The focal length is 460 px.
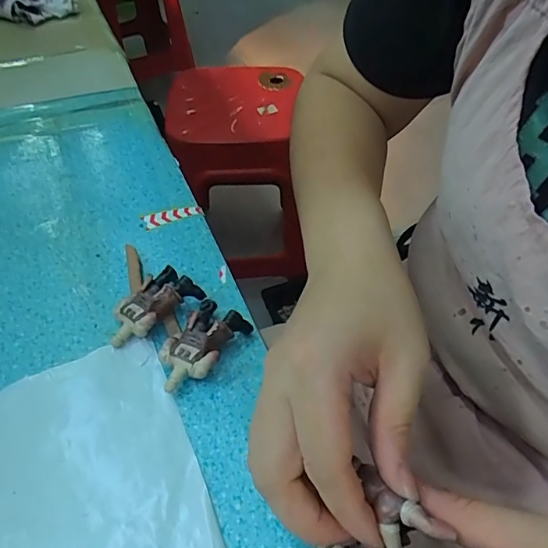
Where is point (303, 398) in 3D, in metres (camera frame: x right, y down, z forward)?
(0.011, 0.049, 0.180)

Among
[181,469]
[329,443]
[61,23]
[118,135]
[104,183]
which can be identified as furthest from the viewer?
[61,23]

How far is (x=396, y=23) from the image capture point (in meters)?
0.295

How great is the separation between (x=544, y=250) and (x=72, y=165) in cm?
35.7

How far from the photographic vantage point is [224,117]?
94.2 cm

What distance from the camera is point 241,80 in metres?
0.990

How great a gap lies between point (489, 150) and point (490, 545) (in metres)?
0.176

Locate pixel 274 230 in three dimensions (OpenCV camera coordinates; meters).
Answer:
(0.001, -0.136, 1.449)

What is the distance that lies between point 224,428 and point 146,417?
44mm

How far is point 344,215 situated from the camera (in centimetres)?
24.8

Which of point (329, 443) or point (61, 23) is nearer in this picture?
point (329, 443)

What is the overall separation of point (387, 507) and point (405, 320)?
0.247 ft

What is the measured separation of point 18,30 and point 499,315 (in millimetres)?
603

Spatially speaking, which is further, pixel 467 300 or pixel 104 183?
pixel 104 183

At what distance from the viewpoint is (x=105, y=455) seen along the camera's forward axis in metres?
0.239

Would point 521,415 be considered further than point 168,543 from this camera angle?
Yes

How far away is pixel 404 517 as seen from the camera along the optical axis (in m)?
0.179

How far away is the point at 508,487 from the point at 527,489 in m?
0.010

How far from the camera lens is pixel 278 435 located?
0.611ft

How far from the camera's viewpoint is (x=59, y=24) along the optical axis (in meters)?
0.569

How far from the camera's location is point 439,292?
1.012 feet

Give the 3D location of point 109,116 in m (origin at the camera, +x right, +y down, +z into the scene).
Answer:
(-0.157, -0.150, 0.438)

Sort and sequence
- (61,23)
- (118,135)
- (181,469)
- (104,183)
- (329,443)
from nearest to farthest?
1. (329,443)
2. (181,469)
3. (104,183)
4. (118,135)
5. (61,23)
